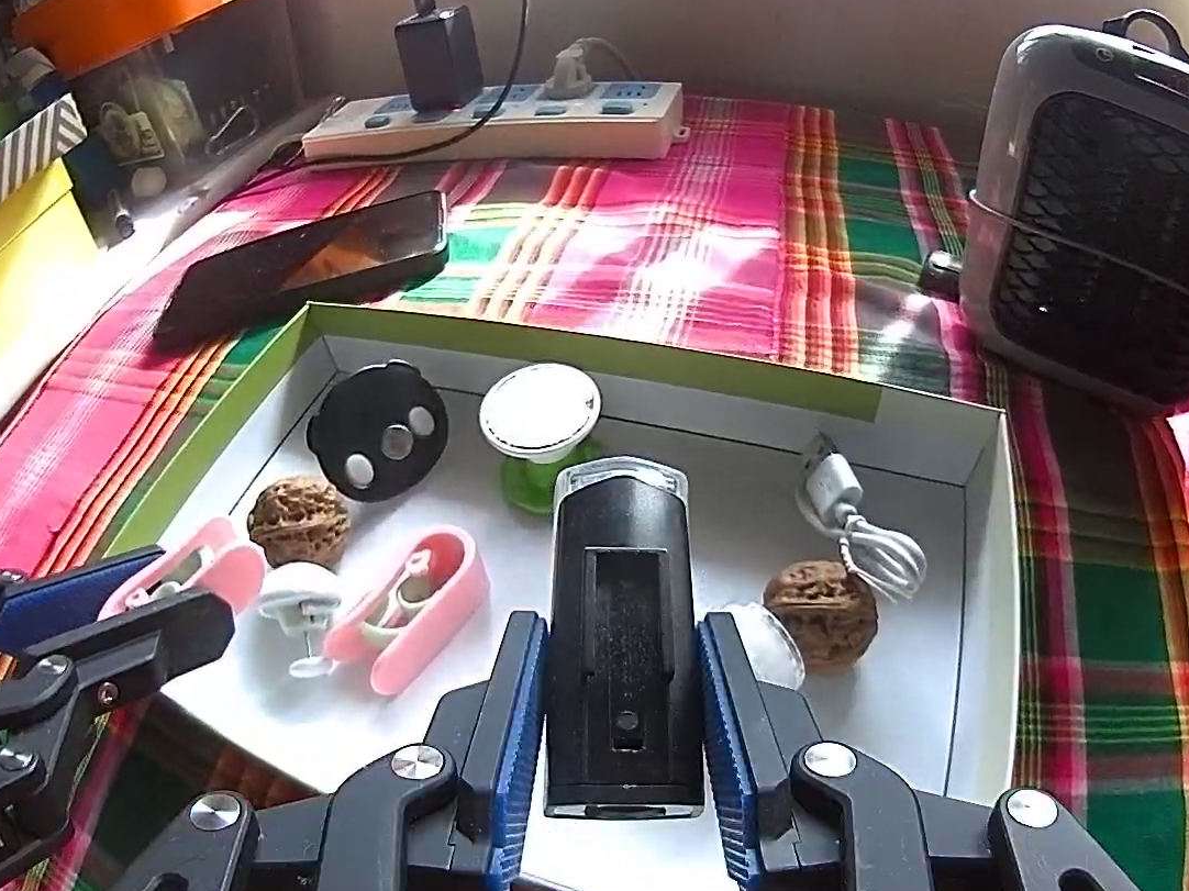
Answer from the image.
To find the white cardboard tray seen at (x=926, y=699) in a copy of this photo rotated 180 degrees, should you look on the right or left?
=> Left
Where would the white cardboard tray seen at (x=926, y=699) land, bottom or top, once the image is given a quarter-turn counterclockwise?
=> Top
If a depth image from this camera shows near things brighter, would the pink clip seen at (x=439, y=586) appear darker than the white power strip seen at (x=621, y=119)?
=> No
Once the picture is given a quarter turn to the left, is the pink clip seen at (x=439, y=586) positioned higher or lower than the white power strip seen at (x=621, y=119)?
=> Lower
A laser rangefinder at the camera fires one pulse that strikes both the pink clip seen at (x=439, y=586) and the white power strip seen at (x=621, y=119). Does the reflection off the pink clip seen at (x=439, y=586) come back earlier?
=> Yes
